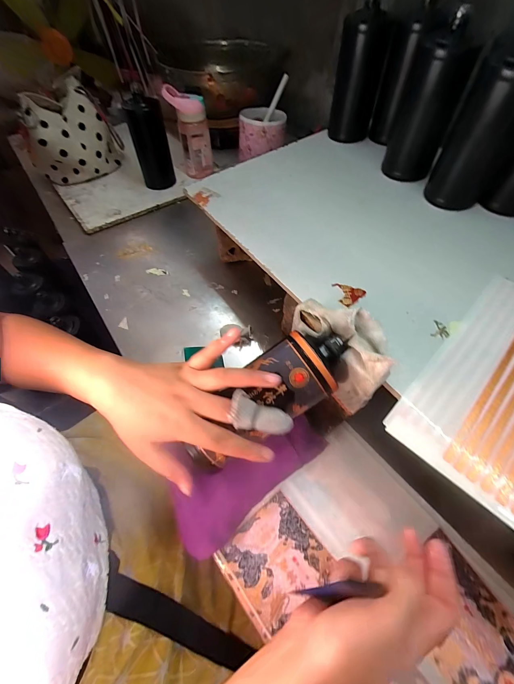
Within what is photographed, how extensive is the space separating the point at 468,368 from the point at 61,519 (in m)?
0.413

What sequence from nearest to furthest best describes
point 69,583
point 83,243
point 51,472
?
point 69,583 → point 51,472 → point 83,243

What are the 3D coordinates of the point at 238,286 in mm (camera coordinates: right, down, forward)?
(-34, -105, 544)

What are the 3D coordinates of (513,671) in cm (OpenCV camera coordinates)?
(24.7, 31.8, 27.9)

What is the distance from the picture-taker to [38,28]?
29.90 inches

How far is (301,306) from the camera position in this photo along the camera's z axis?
33.5cm

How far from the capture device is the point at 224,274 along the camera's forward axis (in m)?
0.560

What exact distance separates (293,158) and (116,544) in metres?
0.660

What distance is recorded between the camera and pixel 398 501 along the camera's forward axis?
35.8cm

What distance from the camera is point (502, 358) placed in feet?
1.027

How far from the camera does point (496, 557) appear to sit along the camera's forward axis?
1.057 feet

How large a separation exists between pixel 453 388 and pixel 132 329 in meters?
0.471

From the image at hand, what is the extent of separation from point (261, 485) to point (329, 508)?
0.311 ft

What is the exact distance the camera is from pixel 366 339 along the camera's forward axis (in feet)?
1.040

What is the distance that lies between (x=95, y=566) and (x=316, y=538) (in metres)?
0.230

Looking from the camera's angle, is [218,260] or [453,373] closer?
[453,373]

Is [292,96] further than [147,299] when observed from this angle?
Yes

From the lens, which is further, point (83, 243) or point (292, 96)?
point (292, 96)

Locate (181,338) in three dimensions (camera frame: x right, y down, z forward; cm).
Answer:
(-13.1, -0.5, 50.2)

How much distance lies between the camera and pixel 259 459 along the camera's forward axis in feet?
0.893

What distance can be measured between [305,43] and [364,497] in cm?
88.0

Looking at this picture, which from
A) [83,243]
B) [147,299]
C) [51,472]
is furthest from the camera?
[83,243]

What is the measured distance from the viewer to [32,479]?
0.771ft
